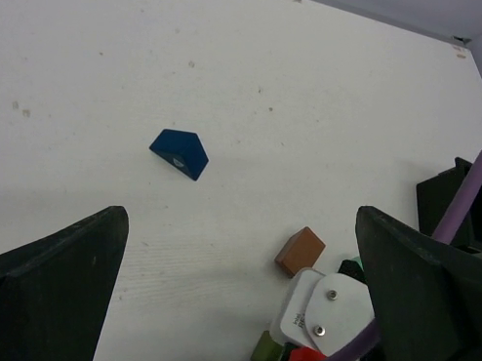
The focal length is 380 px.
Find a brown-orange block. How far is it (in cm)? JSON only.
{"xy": [301, 252], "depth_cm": 38.7}
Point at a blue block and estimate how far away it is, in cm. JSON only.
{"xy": [180, 147], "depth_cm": 36.6}
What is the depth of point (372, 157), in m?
0.53
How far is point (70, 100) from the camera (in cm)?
35.4
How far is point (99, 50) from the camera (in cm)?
38.7
